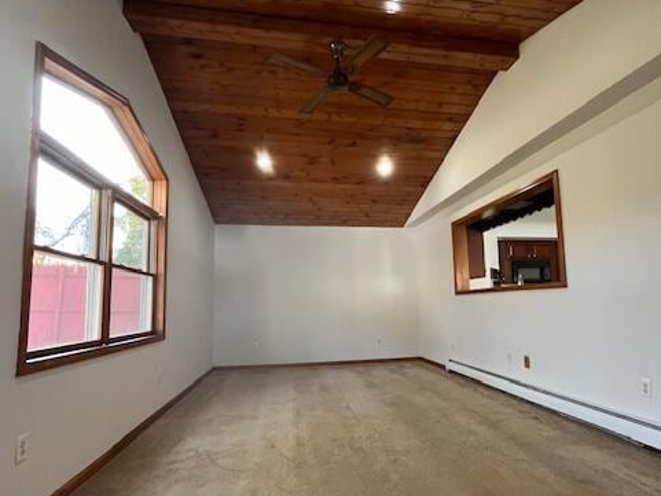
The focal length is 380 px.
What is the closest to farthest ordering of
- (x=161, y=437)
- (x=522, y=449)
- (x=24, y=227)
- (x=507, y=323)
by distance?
1. (x=24, y=227)
2. (x=522, y=449)
3. (x=161, y=437)
4. (x=507, y=323)

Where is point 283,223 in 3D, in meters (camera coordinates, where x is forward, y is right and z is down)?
(6.38, -0.74, -0.38)

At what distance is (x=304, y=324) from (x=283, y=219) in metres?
1.75

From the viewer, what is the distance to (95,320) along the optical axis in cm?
260

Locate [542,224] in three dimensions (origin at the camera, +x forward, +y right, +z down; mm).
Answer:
(6169, 3491, -369)

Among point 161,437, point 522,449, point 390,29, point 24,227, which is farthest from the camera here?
point 390,29

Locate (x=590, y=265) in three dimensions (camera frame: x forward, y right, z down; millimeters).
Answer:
(2910, 2047, 146)

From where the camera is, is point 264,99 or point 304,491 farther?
point 264,99

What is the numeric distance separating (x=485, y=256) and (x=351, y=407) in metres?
3.36

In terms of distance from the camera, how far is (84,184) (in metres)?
2.58

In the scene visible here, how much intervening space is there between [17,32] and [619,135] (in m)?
3.55

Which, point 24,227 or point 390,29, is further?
point 390,29

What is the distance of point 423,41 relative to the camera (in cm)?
340

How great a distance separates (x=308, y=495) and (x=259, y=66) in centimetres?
353

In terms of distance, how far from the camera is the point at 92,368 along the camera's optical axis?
234 centimetres

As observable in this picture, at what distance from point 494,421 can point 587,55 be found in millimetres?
2817

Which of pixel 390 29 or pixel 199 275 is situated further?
pixel 199 275

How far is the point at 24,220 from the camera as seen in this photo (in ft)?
5.92

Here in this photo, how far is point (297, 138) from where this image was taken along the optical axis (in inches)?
180

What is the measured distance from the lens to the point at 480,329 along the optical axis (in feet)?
14.9

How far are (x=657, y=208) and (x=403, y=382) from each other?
317 cm

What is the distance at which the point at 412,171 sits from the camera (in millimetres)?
5269

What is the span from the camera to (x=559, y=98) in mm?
2935
